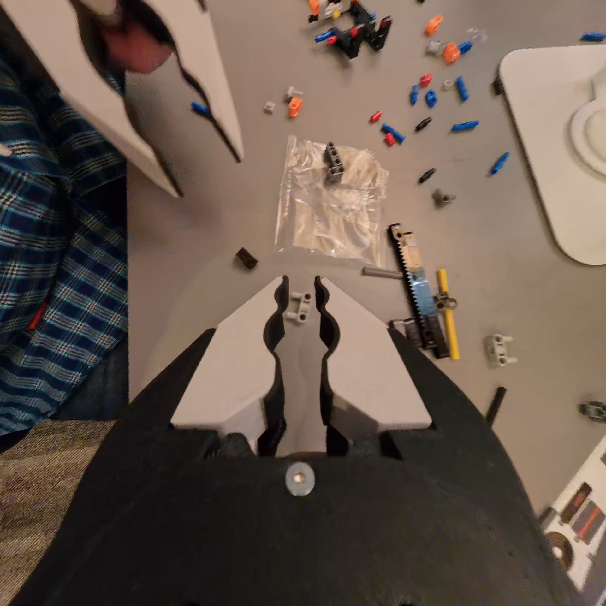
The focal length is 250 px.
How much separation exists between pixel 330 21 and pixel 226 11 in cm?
10.3

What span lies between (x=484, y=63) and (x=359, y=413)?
0.37 m

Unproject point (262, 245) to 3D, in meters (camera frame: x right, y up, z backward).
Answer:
(-0.033, 0.047, -0.206)

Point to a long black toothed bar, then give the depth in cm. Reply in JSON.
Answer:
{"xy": [416, 288], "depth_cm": 19.8}

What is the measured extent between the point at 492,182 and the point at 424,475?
10.64 inches

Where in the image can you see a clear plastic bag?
(331, 210)

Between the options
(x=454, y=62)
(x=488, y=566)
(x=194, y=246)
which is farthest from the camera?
(x=454, y=62)

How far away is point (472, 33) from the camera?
0.855ft

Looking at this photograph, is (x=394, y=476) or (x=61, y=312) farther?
(x=61, y=312)

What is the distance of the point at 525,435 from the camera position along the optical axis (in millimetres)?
186

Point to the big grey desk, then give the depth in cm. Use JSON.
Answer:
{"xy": [203, 229], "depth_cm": 20.6}

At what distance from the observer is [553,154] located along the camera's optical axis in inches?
9.14

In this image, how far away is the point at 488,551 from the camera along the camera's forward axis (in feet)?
0.14

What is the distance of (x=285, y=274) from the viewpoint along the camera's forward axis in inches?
7.97

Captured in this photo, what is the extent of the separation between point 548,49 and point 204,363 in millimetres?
429

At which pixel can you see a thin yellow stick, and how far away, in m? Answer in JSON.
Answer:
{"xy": [447, 311], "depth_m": 0.198}

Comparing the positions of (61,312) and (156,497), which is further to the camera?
(61,312)

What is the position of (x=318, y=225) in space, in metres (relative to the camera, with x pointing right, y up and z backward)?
(0.013, 0.064, -0.211)

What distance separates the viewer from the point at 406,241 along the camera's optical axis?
0.676 feet

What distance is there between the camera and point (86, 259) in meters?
0.22

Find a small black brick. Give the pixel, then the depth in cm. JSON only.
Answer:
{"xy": [246, 258], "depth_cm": 19.6}

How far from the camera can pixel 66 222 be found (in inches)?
8.14
